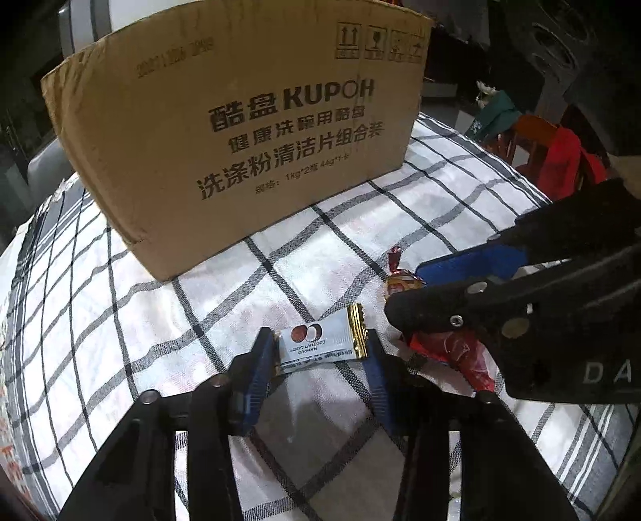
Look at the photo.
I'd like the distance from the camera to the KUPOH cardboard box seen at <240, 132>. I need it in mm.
103 mm.
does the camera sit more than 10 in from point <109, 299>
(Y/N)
N
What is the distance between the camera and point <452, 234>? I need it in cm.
It's roughly 17.0 cm from the lens.
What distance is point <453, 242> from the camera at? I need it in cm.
I'd say 16.5 cm.
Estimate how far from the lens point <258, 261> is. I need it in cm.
15.6 cm.
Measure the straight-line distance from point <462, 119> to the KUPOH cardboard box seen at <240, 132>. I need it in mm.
Roughly 2033 mm in a straight line.
